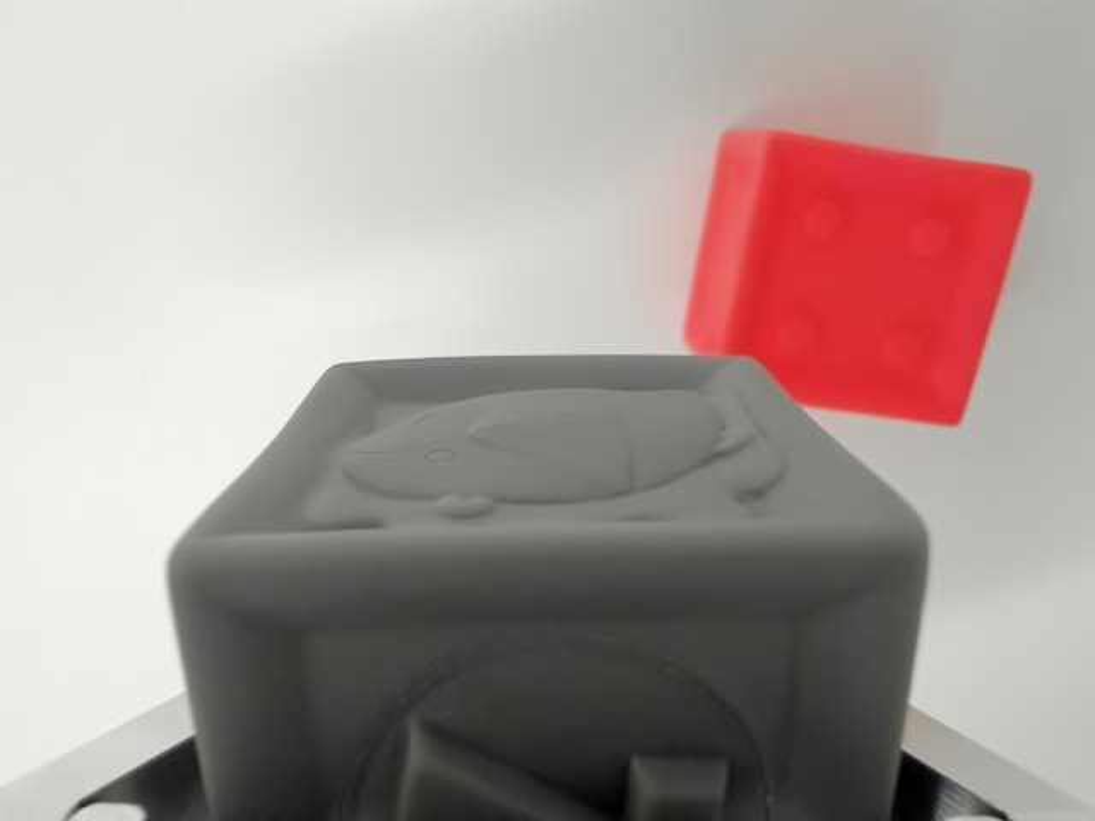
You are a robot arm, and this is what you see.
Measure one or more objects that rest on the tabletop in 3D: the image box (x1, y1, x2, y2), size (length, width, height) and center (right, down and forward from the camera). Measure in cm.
1. red rubber block: [686, 132, 1032, 424]; [5.7, 5.3, 5.3]; [6.6, -3.4, 20.3] cm

